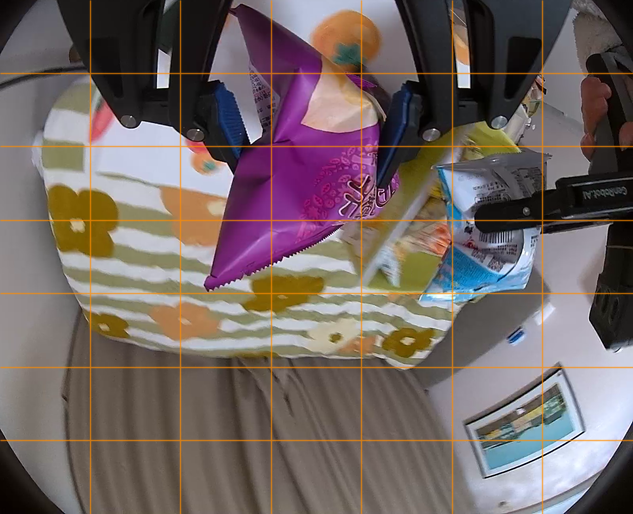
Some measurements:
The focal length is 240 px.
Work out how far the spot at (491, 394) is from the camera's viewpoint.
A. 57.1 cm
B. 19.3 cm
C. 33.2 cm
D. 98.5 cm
D
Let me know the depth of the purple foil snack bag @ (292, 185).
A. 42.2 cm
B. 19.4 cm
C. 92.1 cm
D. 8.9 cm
D
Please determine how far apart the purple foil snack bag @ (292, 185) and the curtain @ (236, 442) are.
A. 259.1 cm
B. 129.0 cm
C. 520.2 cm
B
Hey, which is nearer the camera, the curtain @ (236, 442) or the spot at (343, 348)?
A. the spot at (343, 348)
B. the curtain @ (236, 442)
B
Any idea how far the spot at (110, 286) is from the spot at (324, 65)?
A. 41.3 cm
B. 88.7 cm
B
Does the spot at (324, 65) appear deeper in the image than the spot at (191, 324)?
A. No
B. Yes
A
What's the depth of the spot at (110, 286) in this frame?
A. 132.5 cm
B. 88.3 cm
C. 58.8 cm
C
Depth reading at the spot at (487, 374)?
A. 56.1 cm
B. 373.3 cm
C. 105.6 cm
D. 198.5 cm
C
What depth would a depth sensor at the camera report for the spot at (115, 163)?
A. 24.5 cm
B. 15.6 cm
A
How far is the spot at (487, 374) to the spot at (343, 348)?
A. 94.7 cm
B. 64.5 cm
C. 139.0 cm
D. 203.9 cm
A
